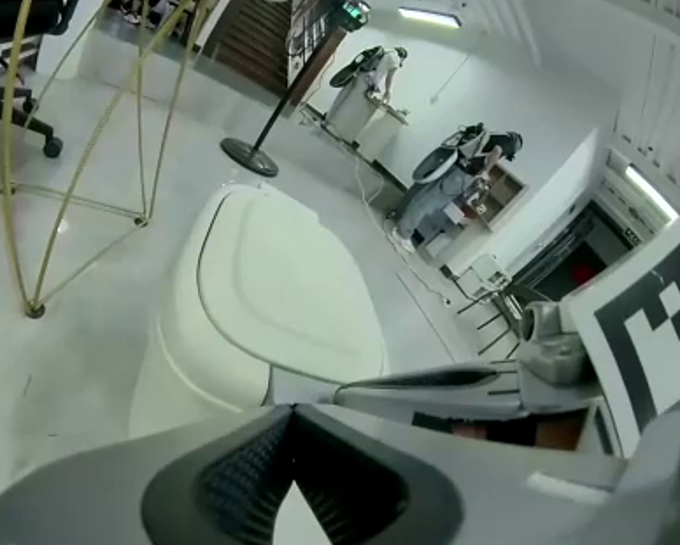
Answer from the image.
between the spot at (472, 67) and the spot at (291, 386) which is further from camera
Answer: spot at (472, 67)
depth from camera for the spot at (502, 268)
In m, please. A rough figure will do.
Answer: 2.9
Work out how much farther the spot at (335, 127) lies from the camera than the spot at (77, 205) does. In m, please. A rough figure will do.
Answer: 3.0
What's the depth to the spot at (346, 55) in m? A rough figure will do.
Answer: 4.2
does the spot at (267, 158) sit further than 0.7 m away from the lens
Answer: yes
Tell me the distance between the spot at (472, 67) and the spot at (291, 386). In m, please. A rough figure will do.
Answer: 4.4
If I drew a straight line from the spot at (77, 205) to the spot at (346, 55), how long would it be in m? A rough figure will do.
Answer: 5.5
